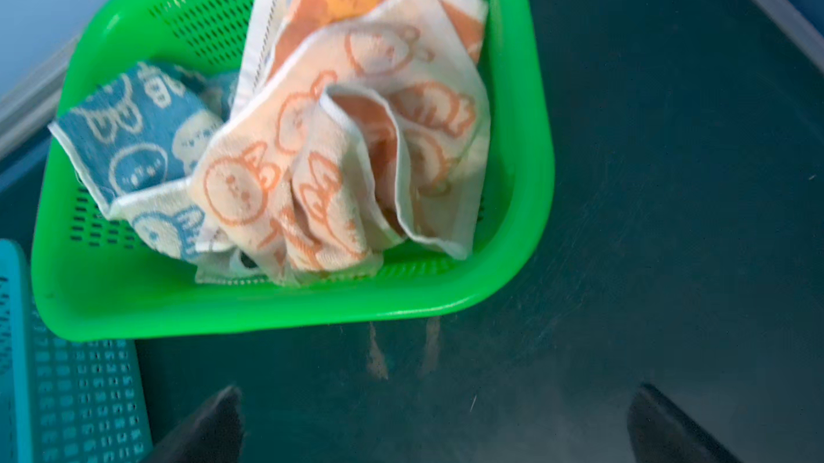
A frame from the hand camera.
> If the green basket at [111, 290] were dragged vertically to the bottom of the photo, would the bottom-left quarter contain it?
yes
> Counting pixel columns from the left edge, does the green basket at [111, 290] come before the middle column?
yes
